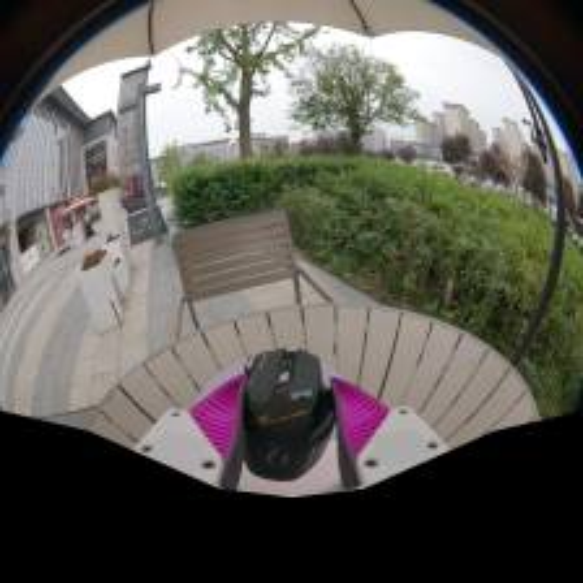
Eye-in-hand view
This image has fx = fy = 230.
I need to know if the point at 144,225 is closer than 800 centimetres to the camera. Yes
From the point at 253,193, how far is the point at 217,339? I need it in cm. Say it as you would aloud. Three hundred eleven centimetres
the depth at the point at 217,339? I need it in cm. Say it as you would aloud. Forty-two centimetres
